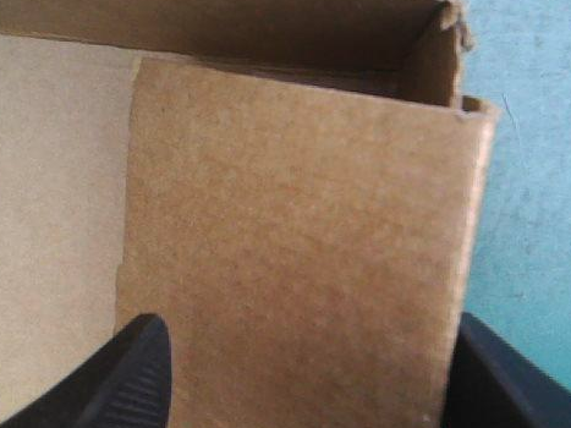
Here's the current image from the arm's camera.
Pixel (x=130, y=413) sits 9.8 centimeters from the camera.
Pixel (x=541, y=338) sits 21.5 centimeters from the camera.
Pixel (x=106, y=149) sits 21.0 centimeters from the camera.
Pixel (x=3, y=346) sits 22.8 centimeters from the camera.
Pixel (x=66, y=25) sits 18.8 centimeters from the camera.
